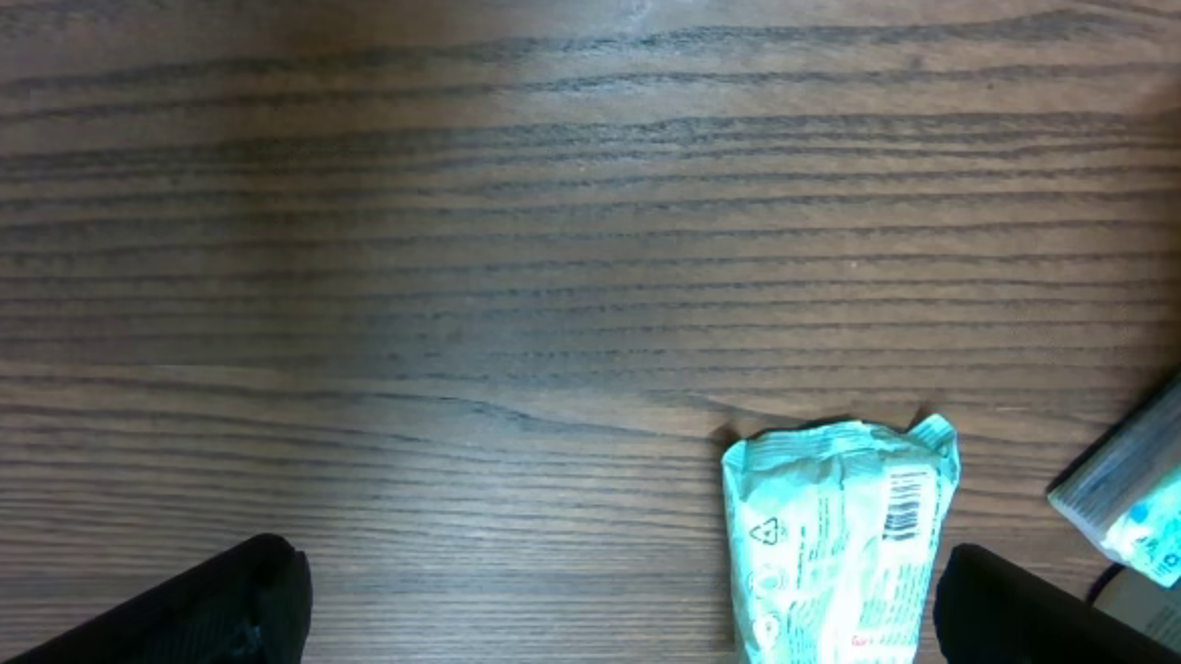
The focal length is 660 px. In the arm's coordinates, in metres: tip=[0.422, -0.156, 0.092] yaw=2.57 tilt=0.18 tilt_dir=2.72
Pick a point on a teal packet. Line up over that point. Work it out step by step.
Teal packet: pixel (1157, 495)
Spot straight below the gripper: (549, 319)
Offset right in the picture ≈ 0.198 m
Offset up in the picture ≈ -0.066 m
Picture right, in the arm's axes = (cos(yaw), sin(yaw)) = (cos(2.57), sin(2.57)) = (-0.841, 0.541)
Picture up, in the arm's axes = (-sin(yaw), cos(yaw)) = (-0.541, -0.841)
Move = offset right × picture right + offset up × picture up = 0.198 × (-0.841, 0.541) + (-0.066) × (-0.541, -0.841) = (-0.131, 0.163) m
New position = tip + move = (0.422, -0.156) + (-0.131, 0.163) = (0.291, 0.007) m
Distance to move = √((-0.131)² + 0.163²) = 0.209 m
Lined up before the move (within 0.02 m)? 0.209 ≥ 0.02, so no
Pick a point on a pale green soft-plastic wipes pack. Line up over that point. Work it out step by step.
Pale green soft-plastic wipes pack: pixel (838, 489)
Spot straight below the gripper: (549, 319)
Offset right in the picture ≈ 0.084 m
Offset up in the picture ≈ -0.053 m
Picture right, in the arm's axes = (cos(yaw), sin(yaw)) = (cos(2.57), sin(2.57)) = (-0.841, 0.541)
Picture up, in the arm's axes = (-sin(yaw), cos(yaw)) = (-0.541, -0.841)
Move = offset right × picture right + offset up × picture up = 0.084 × (-0.841, 0.541) + (-0.053) × (-0.541, -0.841) = (-0.042, 0.090) m
New position = tip + move = (0.422, -0.156) + (-0.042, 0.090) = (0.380, -0.066) m
Distance to move = √((-0.042)² + 0.090²) = 0.099 m
Lined up before the move (within 0.02 m)? 0.099 ≥ 0.02, so no
